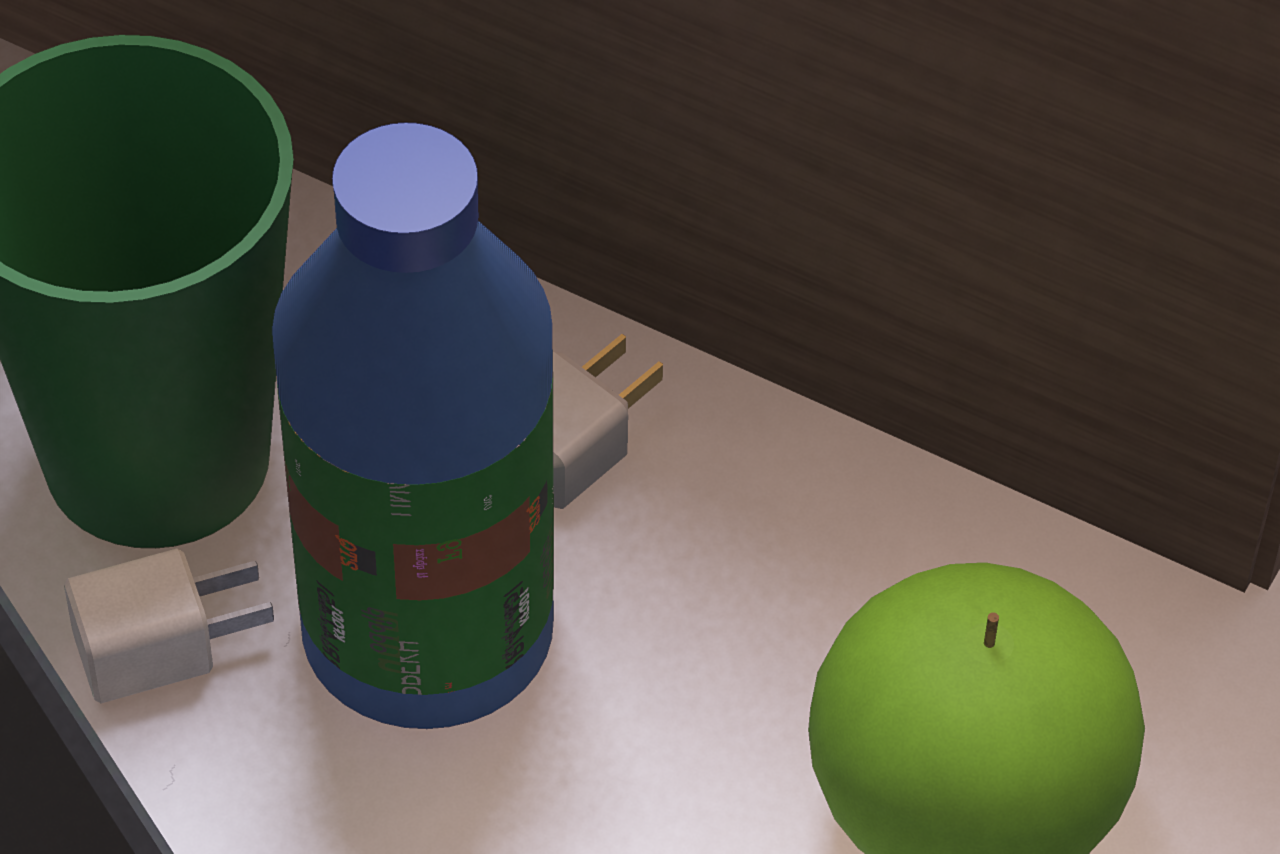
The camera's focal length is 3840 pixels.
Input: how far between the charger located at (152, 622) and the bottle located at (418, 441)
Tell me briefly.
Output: Straight line: 11.1 centimetres.
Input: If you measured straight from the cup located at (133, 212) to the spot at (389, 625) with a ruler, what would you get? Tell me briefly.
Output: I'd say 12.9 centimetres.
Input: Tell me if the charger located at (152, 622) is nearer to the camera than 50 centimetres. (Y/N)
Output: N
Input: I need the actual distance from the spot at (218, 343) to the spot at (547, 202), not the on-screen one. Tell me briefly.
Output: Straight line: 12.4 centimetres.
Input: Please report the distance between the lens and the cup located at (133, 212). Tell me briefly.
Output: The depth is 93.1 centimetres.
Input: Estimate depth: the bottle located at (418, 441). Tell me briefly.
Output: I'd say 82.1 centimetres.
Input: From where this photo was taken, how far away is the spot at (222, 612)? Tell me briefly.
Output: The depth is 93.1 centimetres.
